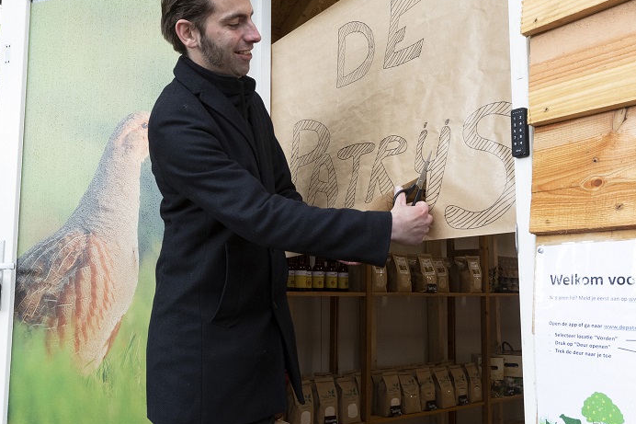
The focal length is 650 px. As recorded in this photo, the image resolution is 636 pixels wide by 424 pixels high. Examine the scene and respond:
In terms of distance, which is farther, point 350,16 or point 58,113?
point 58,113

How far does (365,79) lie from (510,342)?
165 inches

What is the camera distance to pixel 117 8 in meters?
2.42

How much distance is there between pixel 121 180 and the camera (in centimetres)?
230

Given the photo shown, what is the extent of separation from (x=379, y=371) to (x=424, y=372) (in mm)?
358

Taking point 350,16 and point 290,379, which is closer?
point 290,379

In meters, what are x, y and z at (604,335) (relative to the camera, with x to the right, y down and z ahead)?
(0.50, 0.22, 1.11)

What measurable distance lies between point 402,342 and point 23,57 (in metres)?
3.20

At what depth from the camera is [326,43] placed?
2.12 m

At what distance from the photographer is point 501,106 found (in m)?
1.49

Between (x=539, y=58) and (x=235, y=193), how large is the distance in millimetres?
689

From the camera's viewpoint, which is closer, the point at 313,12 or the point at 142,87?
the point at 142,87

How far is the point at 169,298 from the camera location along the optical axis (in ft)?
4.98

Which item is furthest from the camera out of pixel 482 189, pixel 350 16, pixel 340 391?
pixel 340 391

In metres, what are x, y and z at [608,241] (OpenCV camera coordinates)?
(0.52, 0.05, 1.12)

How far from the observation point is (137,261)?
2230 millimetres

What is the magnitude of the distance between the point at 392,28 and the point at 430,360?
3506mm

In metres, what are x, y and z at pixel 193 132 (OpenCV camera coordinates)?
(-0.27, -0.17, 1.46)

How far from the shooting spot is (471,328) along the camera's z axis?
5.16 metres

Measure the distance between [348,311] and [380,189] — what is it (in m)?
2.75

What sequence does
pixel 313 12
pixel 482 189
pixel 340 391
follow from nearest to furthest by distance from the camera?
1. pixel 482 189
2. pixel 313 12
3. pixel 340 391

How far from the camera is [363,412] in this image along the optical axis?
406 centimetres

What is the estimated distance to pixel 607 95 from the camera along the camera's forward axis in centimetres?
114
